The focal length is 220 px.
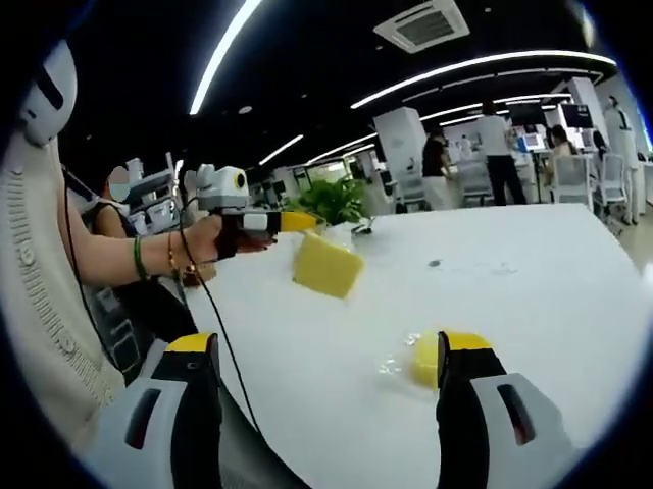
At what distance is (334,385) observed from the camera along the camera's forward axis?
30.5 centimetres

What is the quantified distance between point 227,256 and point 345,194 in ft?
2.032

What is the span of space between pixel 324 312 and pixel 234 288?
573 mm

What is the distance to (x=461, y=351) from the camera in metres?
0.075

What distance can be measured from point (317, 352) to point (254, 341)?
19.3 cm

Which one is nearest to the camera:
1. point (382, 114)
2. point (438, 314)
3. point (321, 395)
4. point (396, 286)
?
point (321, 395)

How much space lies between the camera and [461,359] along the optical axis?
0.070 meters

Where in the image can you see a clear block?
(392, 365)

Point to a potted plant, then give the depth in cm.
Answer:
(332, 200), 84.4 cm

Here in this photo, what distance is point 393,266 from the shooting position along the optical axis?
25.93 inches

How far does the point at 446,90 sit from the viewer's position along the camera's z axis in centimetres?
387.1

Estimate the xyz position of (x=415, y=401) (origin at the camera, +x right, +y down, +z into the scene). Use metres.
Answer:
(0.125, 0.229, 0.224)

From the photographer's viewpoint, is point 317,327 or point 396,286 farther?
point 396,286

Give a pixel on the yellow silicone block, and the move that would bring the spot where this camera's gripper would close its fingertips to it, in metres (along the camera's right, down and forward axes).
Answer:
(327, 267), offset (-0.012, -0.020, 0.161)

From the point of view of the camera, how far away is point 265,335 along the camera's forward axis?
0.502 meters

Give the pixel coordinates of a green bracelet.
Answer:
(138, 259)

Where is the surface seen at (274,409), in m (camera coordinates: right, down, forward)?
(-0.090, 0.286, 0.276)

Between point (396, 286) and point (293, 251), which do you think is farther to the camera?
point (293, 251)

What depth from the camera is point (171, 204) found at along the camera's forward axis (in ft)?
6.461

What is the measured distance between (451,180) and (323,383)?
2.825 meters

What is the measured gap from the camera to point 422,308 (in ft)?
1.385
